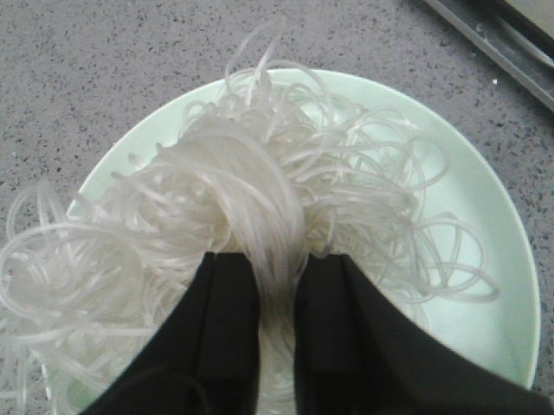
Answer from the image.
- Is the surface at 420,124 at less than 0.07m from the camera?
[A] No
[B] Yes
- A
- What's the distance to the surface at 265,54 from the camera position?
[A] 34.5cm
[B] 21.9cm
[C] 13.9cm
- B
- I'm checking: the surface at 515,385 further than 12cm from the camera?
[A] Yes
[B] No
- B
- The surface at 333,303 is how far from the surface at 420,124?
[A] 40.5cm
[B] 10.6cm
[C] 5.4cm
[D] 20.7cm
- B
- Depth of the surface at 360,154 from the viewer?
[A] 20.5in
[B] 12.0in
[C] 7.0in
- C
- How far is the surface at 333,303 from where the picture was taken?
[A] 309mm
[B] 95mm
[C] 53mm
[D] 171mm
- B
